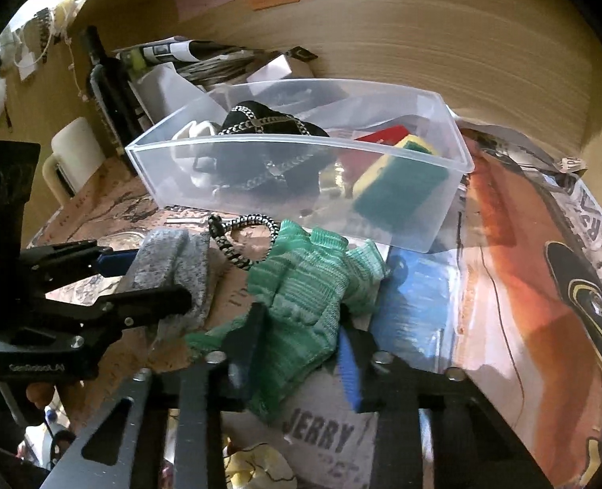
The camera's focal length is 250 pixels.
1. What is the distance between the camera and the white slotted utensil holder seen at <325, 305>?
no white slotted utensil holder in view
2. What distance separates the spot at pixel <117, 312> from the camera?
8.9 cm
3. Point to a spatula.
not in this picture
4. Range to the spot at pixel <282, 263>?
11.3 cm
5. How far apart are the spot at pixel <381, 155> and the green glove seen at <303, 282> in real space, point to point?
7.1 cm
